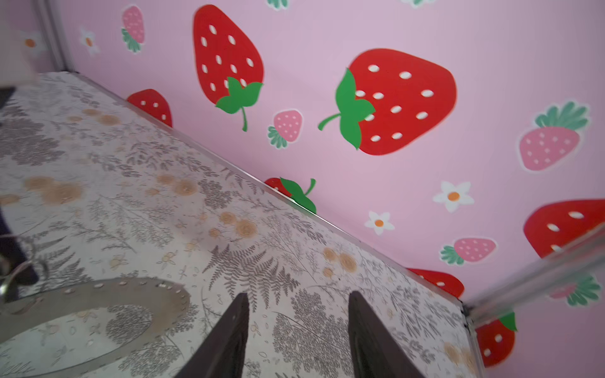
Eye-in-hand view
Operator: Distance of the surface at column 275, row 86 from the lens? Reply in plain English.
Robot: 42.3 centimeters from the camera.
Operator: What distance is the surface at column 63, row 334 from the camera at? Reply in plain English.
Robot: Around 23.2 centimeters.
Operator: Let me know the depth of the surface at column 542, row 129. Reply in plain English.
Robot: That's 30.6 centimeters.
Operator: What depth would a depth sensor at the camera report for the surface at column 324, row 114? Reply in plain English.
Robot: Around 41.2 centimeters.
Operator: Any idea how far the surface at column 306, row 130 is from the surface at column 177, row 163? Reply in plain English.
Robot: Looks like 29.0 centimeters.
Operator: what depth is the surface at column 177, row 163 at
Reply in plain English.
Robot: About 46.6 centimeters.
Operator: How far away does the surface at column 411, row 264 sit from the point where this was shot? Reply in plain English.
Robot: The camera is 49.3 centimeters from the surface at column 411, row 264.
